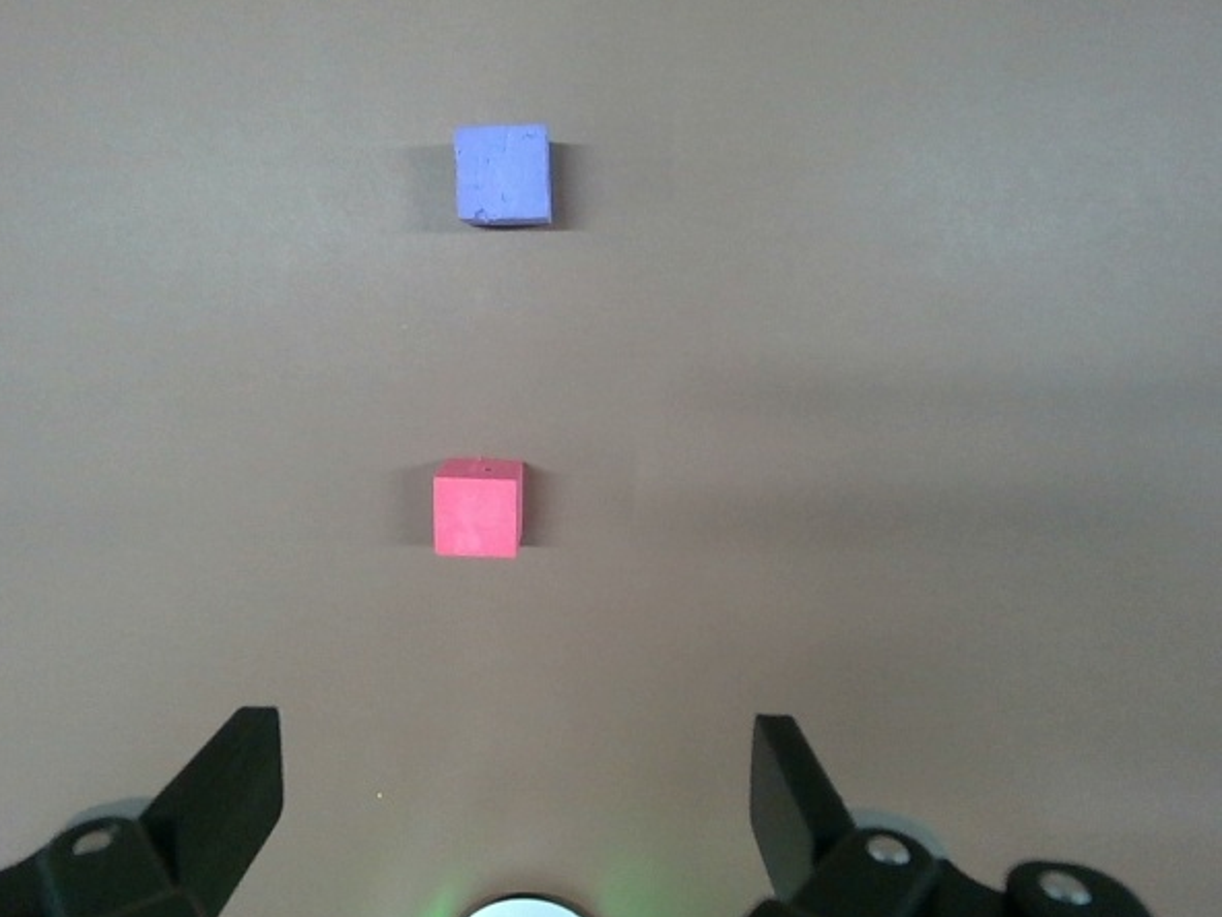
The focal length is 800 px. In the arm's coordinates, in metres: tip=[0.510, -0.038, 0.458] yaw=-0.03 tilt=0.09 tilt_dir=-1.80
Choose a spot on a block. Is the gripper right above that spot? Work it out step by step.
Block: pixel (504, 164)
Where the gripper would land: (565, 432)
Error right in the image ≈ -0.036 m
Error up in the image ≈ 0.188 m
Image right, in the arm's axes = (cos(yaw), sin(yaw)) = (cos(-0.03), sin(-0.03)) = (1.000, -0.030)
Image up, in the arm's axes = (-sin(yaw), cos(yaw)) = (0.030, 1.000)
Move = error right · image right + error up · image up = -0.036 · (1.000, -0.030) + 0.188 · (0.030, 1.000) = (-0.030, 0.189) m
Goal = tip + move = (0.510, -0.038) + (-0.030, 0.189) = (0.480, 0.151) m
Distance to move = √((-0.030)² + 0.189²) = 0.191 m
Lined up (within 0.02 m)? 0.191 ≥ 0.02, so no
